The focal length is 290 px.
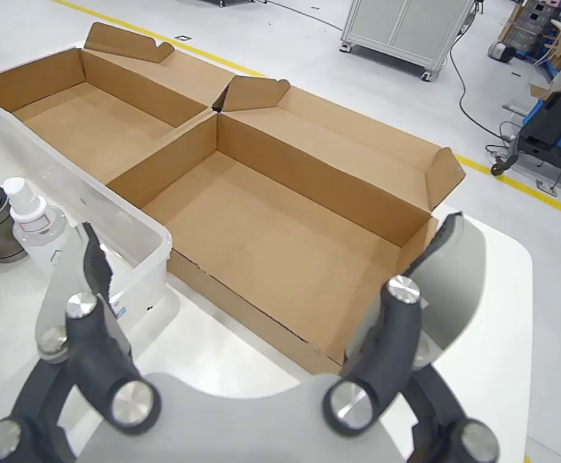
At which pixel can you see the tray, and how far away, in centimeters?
(75, 181), 27.4 centimeters

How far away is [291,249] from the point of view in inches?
14.95

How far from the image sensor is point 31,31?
6.479ft

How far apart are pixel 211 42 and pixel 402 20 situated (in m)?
1.733

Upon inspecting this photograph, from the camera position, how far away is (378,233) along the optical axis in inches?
16.41

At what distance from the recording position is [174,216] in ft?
1.226

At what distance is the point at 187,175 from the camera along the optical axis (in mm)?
418

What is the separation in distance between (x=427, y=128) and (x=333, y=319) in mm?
2117

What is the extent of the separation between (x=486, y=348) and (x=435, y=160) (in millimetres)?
319

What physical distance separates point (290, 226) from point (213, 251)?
0.360ft

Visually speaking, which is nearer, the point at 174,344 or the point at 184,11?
the point at 174,344

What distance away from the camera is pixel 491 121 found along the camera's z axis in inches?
93.66

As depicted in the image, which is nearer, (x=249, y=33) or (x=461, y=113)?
(x=461, y=113)

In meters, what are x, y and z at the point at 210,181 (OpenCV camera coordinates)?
(-0.107, -0.073, 0.420)

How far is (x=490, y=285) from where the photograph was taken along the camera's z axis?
1.359 ft

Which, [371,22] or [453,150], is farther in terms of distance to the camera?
[371,22]

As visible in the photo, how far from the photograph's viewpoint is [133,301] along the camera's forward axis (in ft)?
0.780

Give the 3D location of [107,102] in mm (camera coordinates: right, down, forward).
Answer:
(-323, -237, 490)
